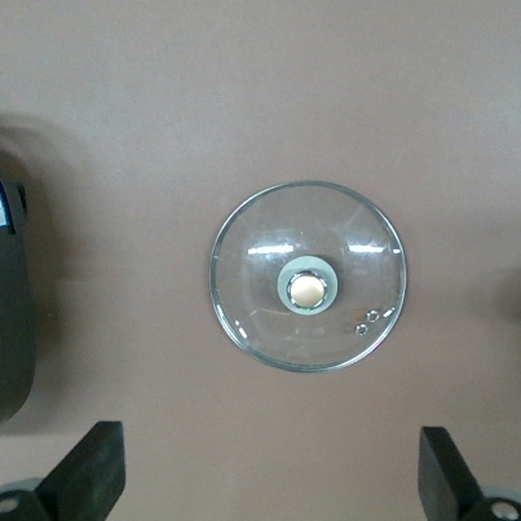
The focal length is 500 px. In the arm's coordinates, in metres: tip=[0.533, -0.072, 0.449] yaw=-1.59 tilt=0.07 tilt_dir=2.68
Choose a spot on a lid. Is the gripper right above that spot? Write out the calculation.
Lid: at (307, 259)
Going straight down, the gripper lands at: (305, 264)
Error right in the image ~ 0.002 m
Error up in the image ~ 0.006 m
Image right, in the arm's axes = (cos(yaw), sin(yaw)) = (cos(-1.59), sin(-1.59)) = (-0.019, -1.000)
Image up, in the arm's axes = (-sin(yaw), cos(yaw)) = (1.000, -0.019)
Move = error right * image right + error up * image up = 0.002 * (-0.019, -1.000) + 0.006 * (1.000, -0.019) = (0.006, -0.002) m
Target = tip + move = (0.533, -0.072) + (0.006, -0.002) = (0.539, -0.074) m
Length of the move = sqrt(0.006**2 + (-0.002)**2) = 0.006 m
Lined up (within 0.02 m)? 0.006 < 0.02, so yes
